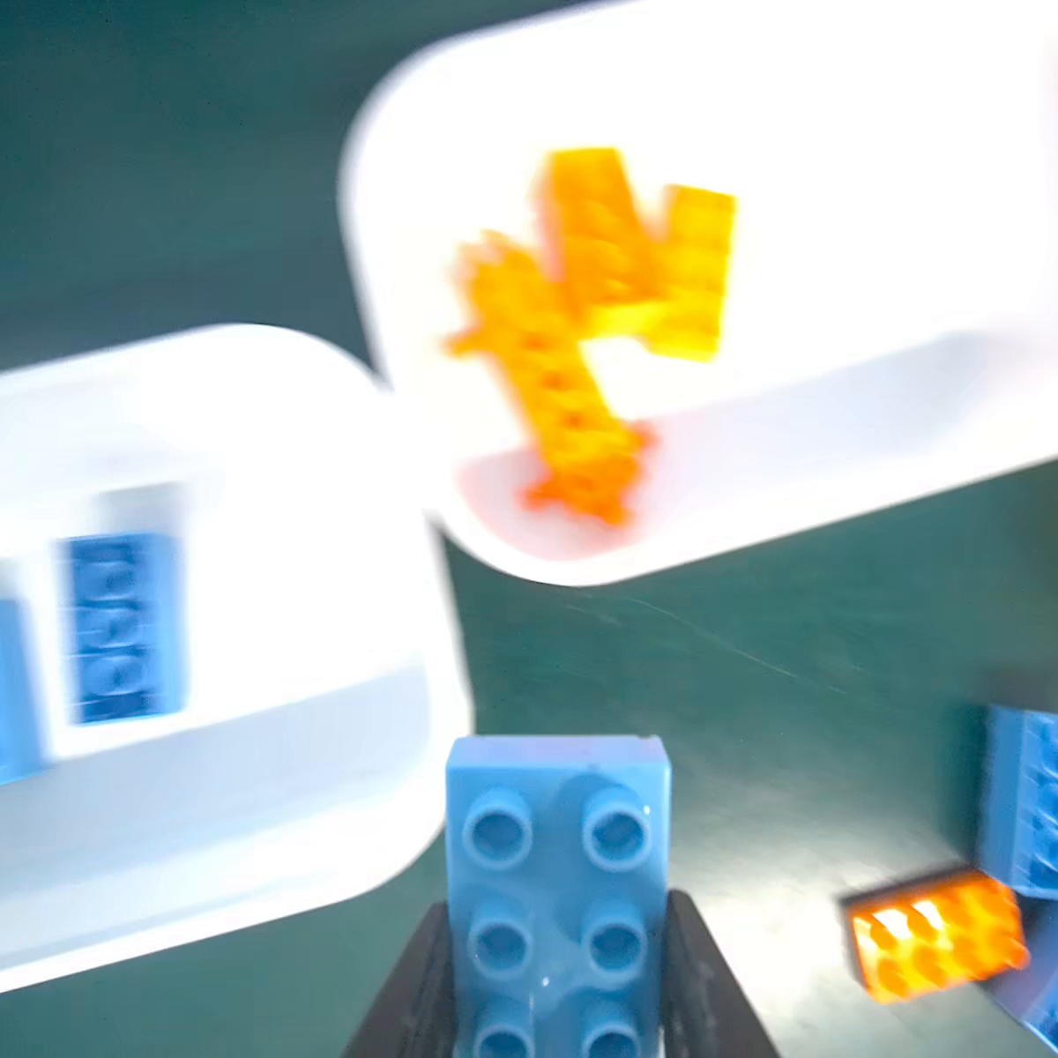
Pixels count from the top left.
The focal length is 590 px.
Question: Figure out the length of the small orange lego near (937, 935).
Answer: 6.7 centimeters.

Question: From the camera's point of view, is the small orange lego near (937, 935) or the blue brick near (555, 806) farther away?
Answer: The small orange lego.

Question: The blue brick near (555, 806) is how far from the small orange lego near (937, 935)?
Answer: 24.1 centimeters.

